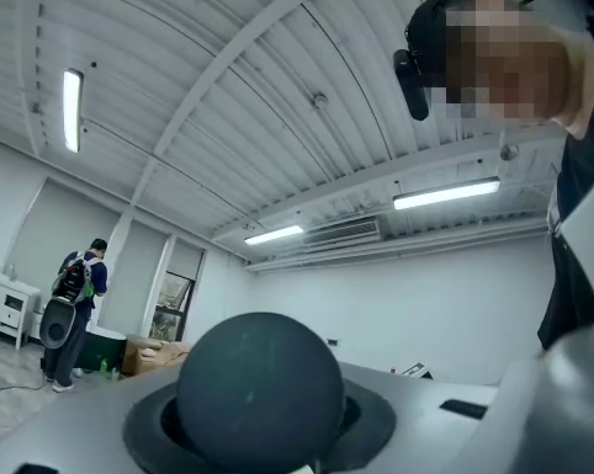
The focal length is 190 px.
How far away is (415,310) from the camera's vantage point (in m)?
2.503

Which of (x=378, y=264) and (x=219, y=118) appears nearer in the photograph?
(x=219, y=118)

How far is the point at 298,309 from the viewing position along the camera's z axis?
3543 millimetres

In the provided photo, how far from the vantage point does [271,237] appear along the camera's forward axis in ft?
9.712

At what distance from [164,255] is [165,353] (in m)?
1.861

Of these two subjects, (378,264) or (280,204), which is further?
(378,264)

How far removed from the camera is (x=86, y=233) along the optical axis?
5.898 feet

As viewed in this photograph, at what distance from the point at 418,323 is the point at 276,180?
2815 millimetres

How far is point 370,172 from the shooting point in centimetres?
198.6

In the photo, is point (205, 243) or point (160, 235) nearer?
point (160, 235)

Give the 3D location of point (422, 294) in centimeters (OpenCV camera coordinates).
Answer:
(192.4, 79.8, 256.7)

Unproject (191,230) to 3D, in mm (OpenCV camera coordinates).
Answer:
(-1986, -167, 3177)

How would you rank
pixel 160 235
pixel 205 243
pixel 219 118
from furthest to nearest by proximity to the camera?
pixel 205 243, pixel 160 235, pixel 219 118

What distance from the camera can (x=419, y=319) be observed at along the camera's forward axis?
242.0 cm

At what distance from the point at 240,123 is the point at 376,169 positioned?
1.438 m

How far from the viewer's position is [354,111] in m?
1.516

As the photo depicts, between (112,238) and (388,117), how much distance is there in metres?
3.973

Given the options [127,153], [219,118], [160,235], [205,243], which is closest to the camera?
[219,118]

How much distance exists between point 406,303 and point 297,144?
2650 mm

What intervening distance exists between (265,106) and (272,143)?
40.5 cm

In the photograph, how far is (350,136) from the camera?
1743 mm

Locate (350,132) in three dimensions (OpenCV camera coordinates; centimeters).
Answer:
(52.8, -99.0, 170.4)

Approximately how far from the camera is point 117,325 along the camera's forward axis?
74.77 inches
